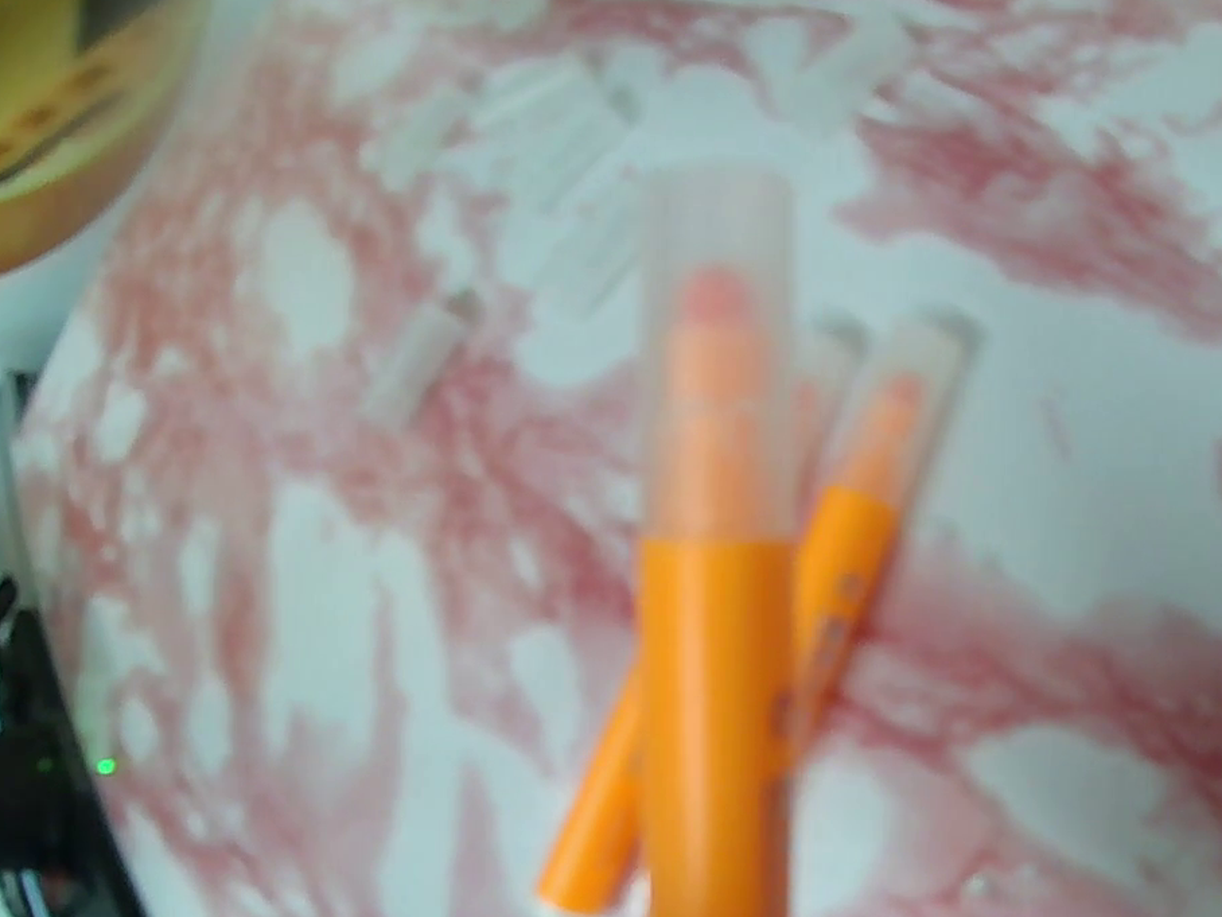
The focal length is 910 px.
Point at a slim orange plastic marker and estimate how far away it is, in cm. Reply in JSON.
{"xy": [722, 451], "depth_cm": 7.8}
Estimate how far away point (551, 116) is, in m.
0.228
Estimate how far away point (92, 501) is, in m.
0.316
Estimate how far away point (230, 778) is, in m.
0.247
